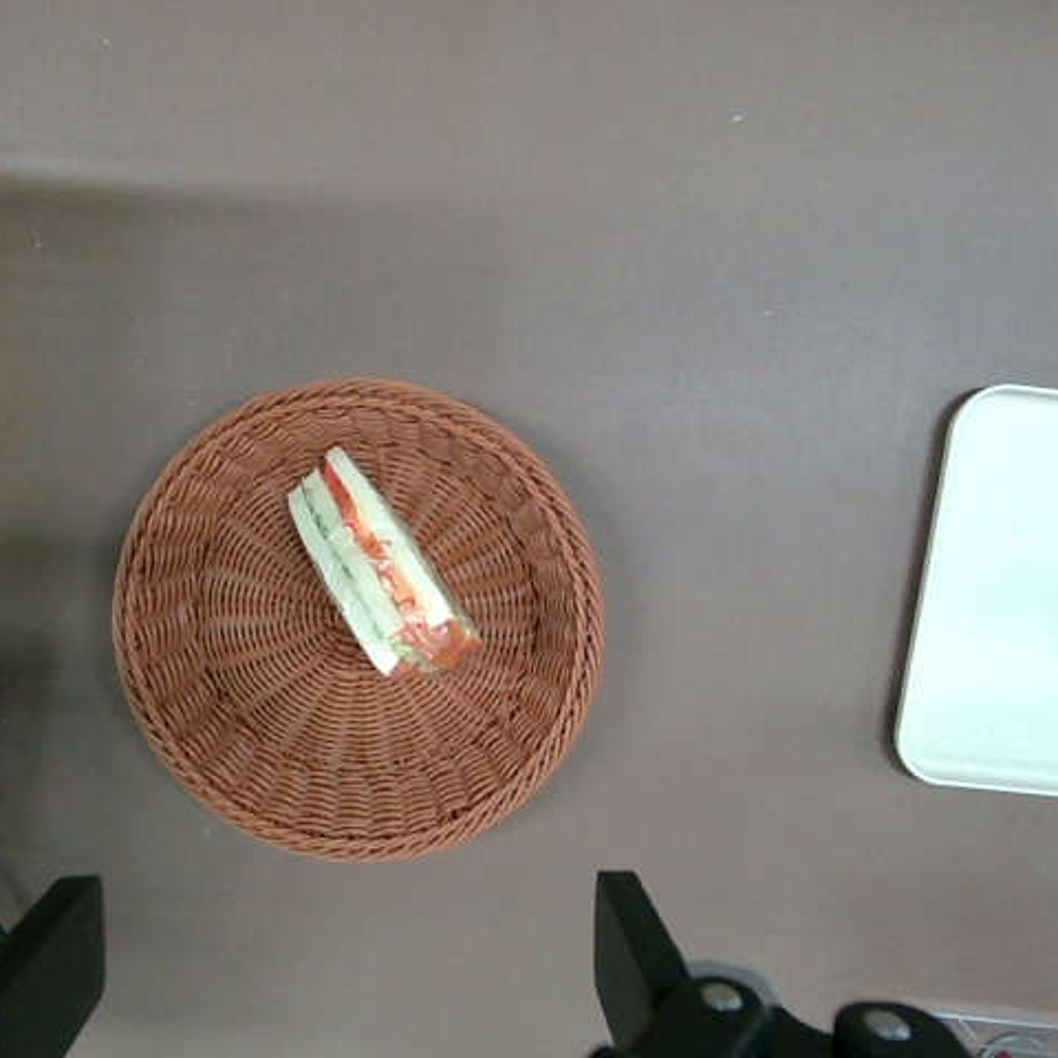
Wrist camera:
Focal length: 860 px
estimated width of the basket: 0.29 m.
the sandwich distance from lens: 0.45 m.
